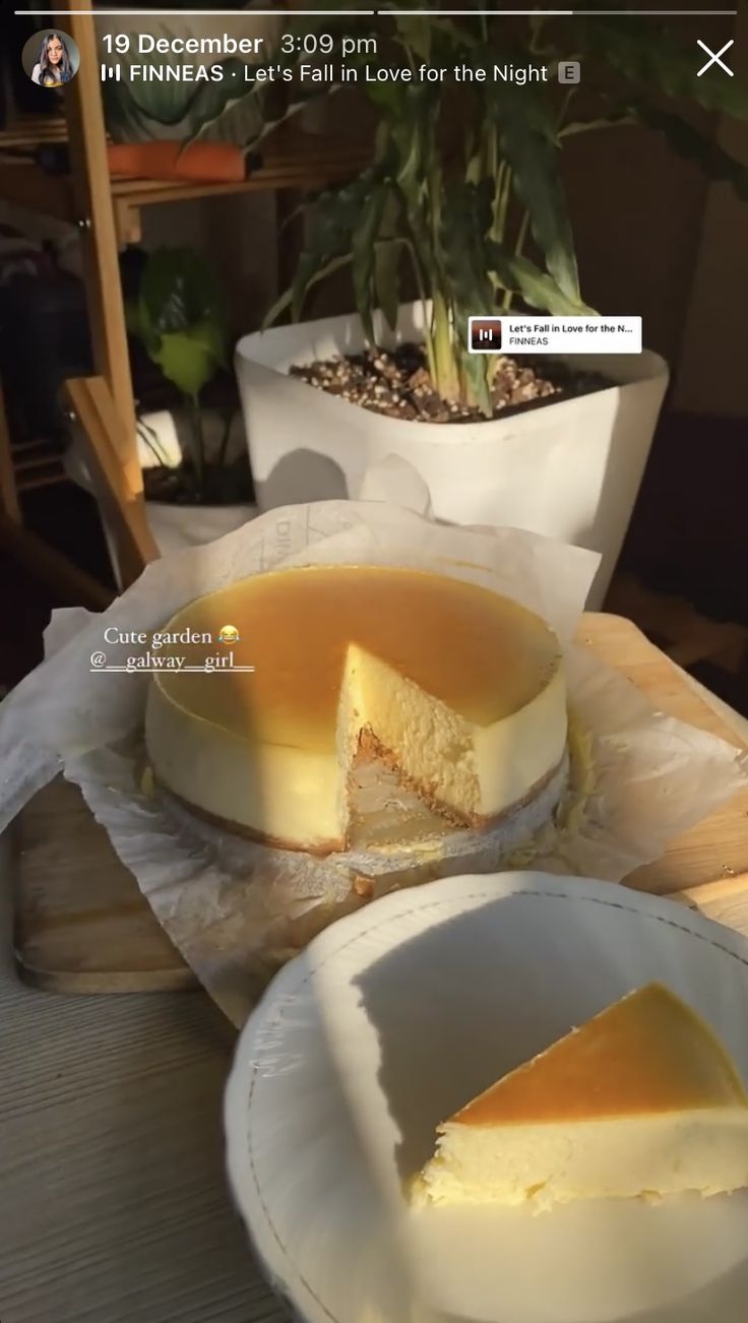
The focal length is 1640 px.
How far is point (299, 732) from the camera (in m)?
0.772
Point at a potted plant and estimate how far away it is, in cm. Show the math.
Location: (187, 428)
Edges: (174, 250), (195, 544)
Apparent size = √((195 − 174)² + (544 − 250)²) = 295 px
Physical size ≈ 19.8 cm
Depth = focal length × physical size / apparent size = 1640 × 19.8 / 295 = 110.1 cm
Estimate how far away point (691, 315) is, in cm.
112.0
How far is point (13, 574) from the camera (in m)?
1.333
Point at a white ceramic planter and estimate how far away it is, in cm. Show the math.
Location: (454, 459)
Edges: (244, 407), (641, 471)
Apparent size = √((641 − 244)² + (471 − 407)²) = 402 px
Physical size ≈ 24.4 cm
Depth = focal length × physical size / apparent size = 1640 × 24.4 / 402 = 99.5 cm
